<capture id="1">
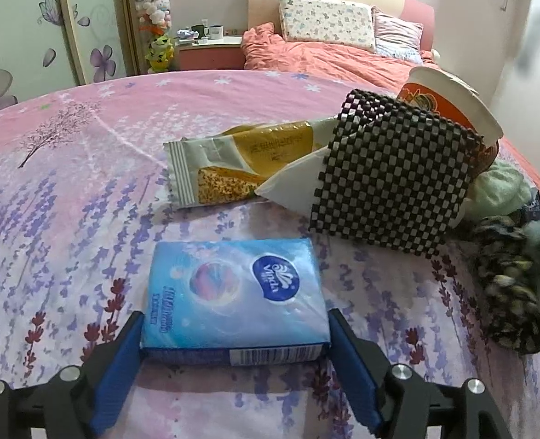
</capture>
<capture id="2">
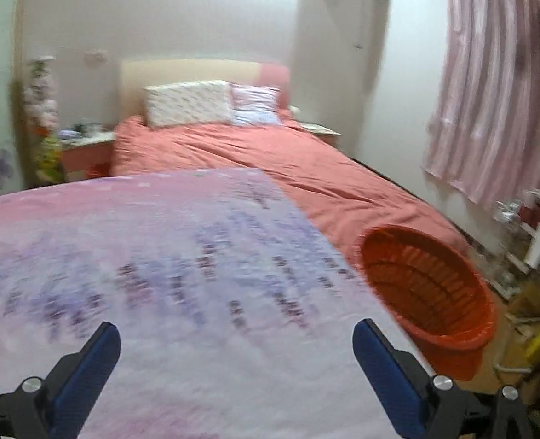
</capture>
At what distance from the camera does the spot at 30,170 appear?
Approximately 1689 millimetres.
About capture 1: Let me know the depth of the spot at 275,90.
Approximately 301 millimetres.
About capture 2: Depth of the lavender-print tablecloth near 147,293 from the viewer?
Approximately 263 millimetres.
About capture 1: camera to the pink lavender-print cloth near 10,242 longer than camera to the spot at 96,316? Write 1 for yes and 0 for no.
1
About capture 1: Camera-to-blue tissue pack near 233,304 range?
Approximately 113 millimetres.
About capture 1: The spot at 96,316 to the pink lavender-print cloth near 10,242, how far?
Approximately 102 millimetres.
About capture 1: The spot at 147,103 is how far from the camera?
Approximately 269 millimetres.
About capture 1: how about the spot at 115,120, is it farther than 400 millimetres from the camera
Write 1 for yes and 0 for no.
0
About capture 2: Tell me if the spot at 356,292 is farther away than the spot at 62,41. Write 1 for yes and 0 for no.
0
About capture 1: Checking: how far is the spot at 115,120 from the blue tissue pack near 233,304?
Approximately 235 millimetres.
